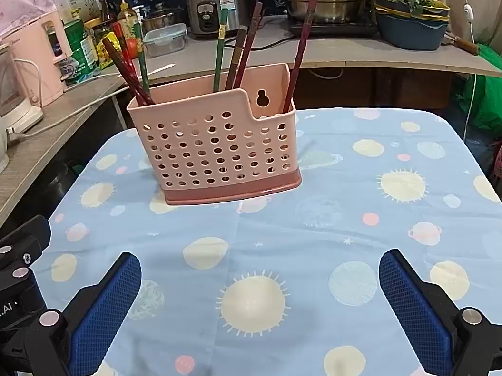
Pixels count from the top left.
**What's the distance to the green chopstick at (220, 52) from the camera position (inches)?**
It's about 12.7 in away.

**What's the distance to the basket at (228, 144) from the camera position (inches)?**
It's about 12.8 in away.

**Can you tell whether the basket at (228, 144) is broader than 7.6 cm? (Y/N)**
Y

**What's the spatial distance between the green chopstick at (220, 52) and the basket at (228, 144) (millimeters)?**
My estimate is 110 mm.

